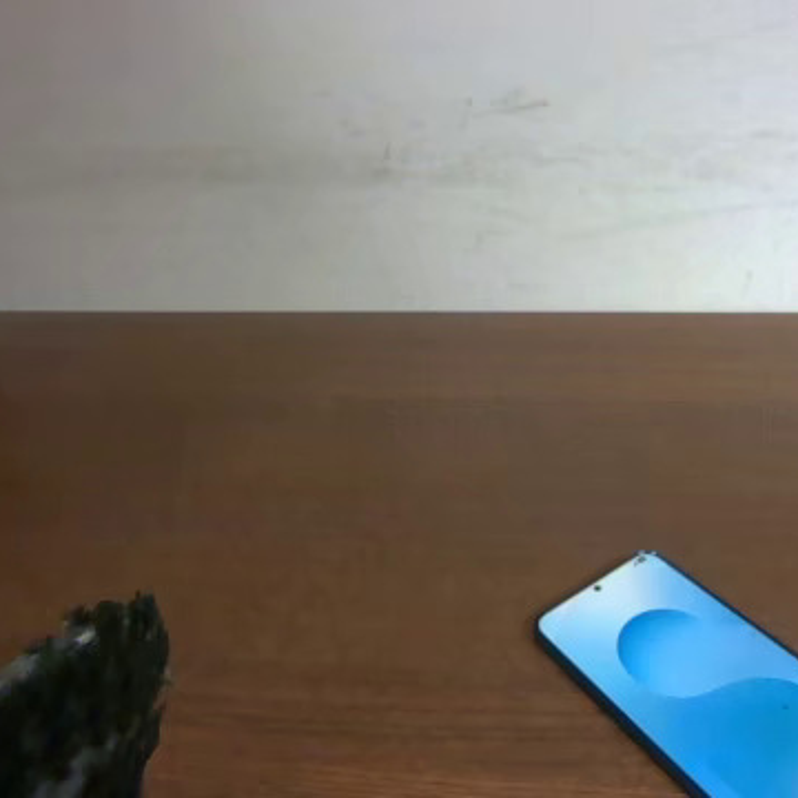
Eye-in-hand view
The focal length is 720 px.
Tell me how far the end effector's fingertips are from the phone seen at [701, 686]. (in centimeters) I estimate 22.4 centimeters.
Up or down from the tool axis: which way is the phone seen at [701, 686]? Shift down.
